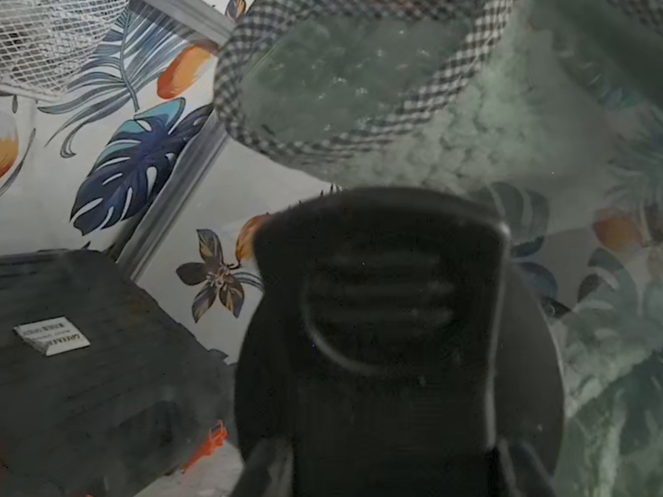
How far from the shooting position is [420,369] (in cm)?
8.9

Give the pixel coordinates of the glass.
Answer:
(625,149)

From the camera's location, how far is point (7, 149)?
0.584 m

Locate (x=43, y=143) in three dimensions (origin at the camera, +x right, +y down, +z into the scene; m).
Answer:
(-0.295, -0.109, 0.660)

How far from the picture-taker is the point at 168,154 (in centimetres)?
76.1

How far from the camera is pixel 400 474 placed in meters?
0.088

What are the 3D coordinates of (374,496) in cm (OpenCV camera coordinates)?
(0.6, 3.0, 8.7)

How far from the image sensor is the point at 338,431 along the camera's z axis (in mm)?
90

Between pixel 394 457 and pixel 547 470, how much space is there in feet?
0.088

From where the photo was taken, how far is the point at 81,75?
650 mm

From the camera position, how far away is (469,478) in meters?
0.087

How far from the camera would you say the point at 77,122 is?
68.0 cm
